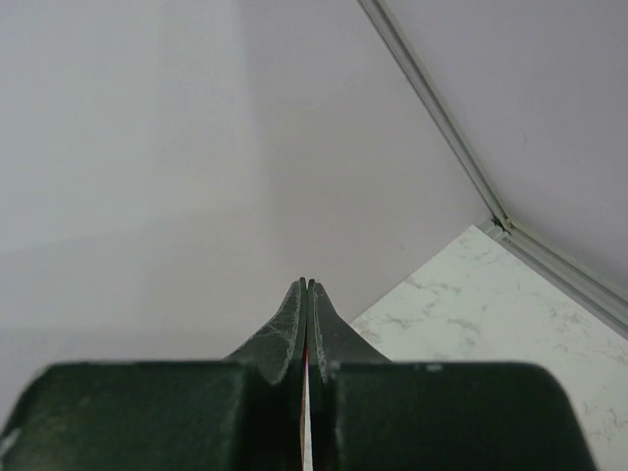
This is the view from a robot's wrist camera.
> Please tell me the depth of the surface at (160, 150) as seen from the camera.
Approx. 661 millimeters.
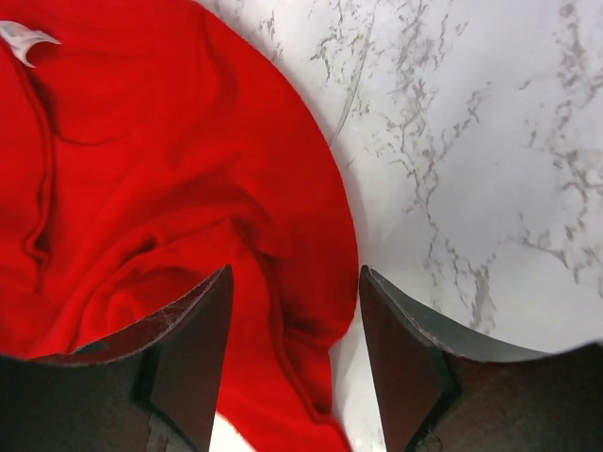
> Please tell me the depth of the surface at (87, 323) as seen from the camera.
Approx. 182 millimeters.
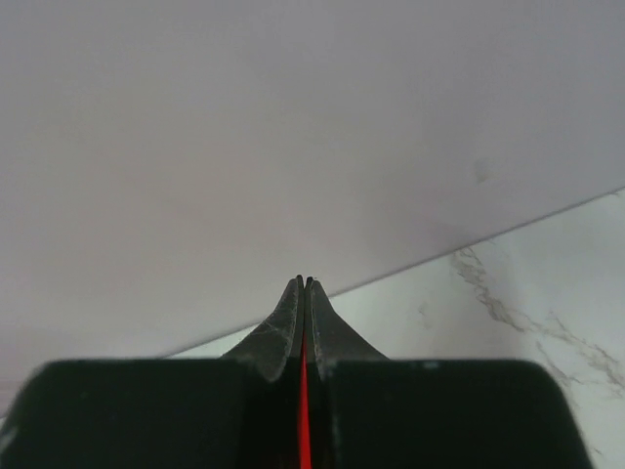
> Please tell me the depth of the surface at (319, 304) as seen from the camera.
Approx. 115 millimeters.
